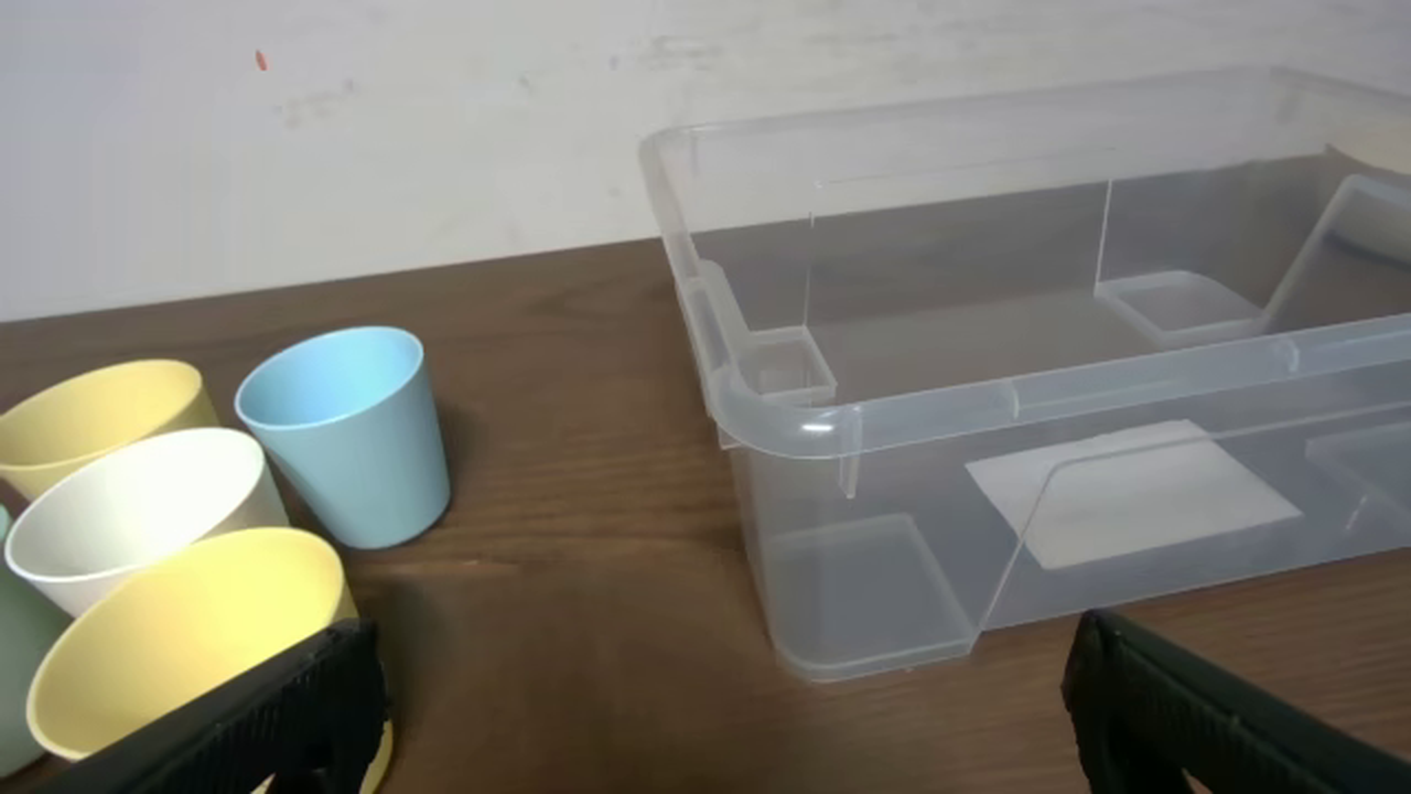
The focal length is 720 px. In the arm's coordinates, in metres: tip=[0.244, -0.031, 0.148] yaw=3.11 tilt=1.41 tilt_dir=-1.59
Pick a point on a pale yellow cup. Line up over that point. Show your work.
Pale yellow cup: pixel (128, 400)
Spot straight below the gripper: below the picture
Gap right in the picture ~ -0.268 m
Gap up in the picture ~ 0.203 m
Picture right, in the arm's axes = (cos(yaw), sin(yaw)) = (cos(3.11), sin(3.11)) = (-1.000, 0.032)
Picture up, in the arm's axes = (-sin(yaw), cos(yaw)) = (-0.032, -1.000)
Move = gap right * picture right + gap up * picture up = -0.268 * (-1.000, 0.032) + 0.203 * (-0.032, -1.000) = (0.262, -0.212) m
New position = tip + move = (0.244, -0.031) + (0.262, -0.212) = (0.506, -0.243) m
Length of the move = sqrt(0.262**2 + (-0.212)**2) = 0.337 m
Lined up to begin with (within 0.02 m)? 0.337 >= 0.02, so no
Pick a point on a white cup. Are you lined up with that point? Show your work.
White cup: pixel (179, 488)
Spot straight below the gripper: below the picture
Gap right in the picture ~ -0.216 m
Gap up in the picture ~ 0.151 m
Picture right, in the arm's axes = (cos(yaw), sin(yaw)) = (cos(3.11), sin(3.11)) = (-1.000, 0.032)
Picture up, in the arm's axes = (-sin(yaw), cos(yaw)) = (-0.032, -1.000)
Move = gap right * picture right + gap up * picture up = -0.216 * (-1.000, 0.032) + 0.151 * (-0.032, -1.000) = (0.211, -0.158) m
New position = tip + move = (0.244, -0.031) + (0.211, -0.158) = (0.455, -0.189) m
Length of the move = sqrt(0.211**2 + (-0.158)**2) = 0.264 m
Lined up (within 0.02 m)? 0.264 >= 0.02, so no
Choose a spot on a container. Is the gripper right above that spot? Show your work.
Container: pixel (1046, 309)
Spot straight below the gripper: below the picture
Gap right in the picture ~ 0.211 m
Gap up in the picture ~ 0.355 m
Picture right, in the arm's axes = (cos(yaw), sin(yaw)) = (cos(3.11), sin(3.11)) = (-1.000, 0.032)
Picture up, in the arm's axes = (-sin(yaw), cos(yaw)) = (-0.032, -1.000)
Move = gap right * picture right + gap up * picture up = 0.211 * (-1.000, 0.032) + 0.355 * (-0.032, -1.000) = (-0.222, -0.348) m
New position = tip + move = (0.244, -0.031) + (-0.222, -0.348) = (0.022, -0.379) m
Length of the move = sqrt((-0.222)**2 + (-0.348)**2) = 0.413 m
Lined up (within 0.02 m)? 0.413 >= 0.02, so no
